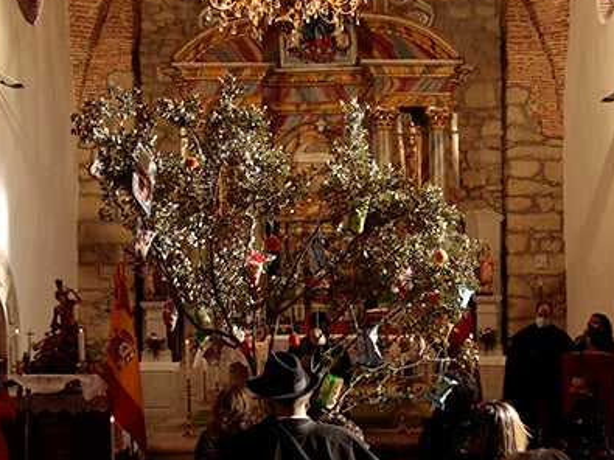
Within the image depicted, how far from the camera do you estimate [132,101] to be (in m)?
8.37

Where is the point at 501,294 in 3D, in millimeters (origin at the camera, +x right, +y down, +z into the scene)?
(3134, 1039, 17477)

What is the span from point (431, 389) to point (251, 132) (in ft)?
8.14

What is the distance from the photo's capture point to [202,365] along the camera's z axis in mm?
14525

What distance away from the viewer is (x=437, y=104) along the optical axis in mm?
18058

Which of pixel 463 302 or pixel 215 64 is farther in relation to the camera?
pixel 215 64

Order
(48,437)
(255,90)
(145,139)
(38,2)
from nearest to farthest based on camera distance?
1. (145,139)
2. (48,437)
3. (38,2)
4. (255,90)

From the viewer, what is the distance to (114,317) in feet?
33.3

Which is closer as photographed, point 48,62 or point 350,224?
point 350,224

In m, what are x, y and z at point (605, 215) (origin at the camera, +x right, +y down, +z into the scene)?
(3.94, -0.19, 14.35)

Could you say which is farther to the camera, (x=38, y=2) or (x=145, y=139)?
(x=38, y=2)

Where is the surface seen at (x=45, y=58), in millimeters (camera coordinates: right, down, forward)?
(-3597, -2344, 15696)

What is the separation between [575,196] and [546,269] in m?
1.65

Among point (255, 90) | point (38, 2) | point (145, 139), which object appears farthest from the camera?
point (255, 90)

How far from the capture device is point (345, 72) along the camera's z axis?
18286 mm

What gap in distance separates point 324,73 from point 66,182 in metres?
4.55

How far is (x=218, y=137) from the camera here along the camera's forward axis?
28.3 feet

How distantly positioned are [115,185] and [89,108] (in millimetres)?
694

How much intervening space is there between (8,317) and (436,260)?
6727 millimetres

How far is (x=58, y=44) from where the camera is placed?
16.5 m

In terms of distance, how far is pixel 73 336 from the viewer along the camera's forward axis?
37.8 feet

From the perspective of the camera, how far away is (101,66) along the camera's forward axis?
59.4 feet

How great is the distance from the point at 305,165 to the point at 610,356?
8264 mm
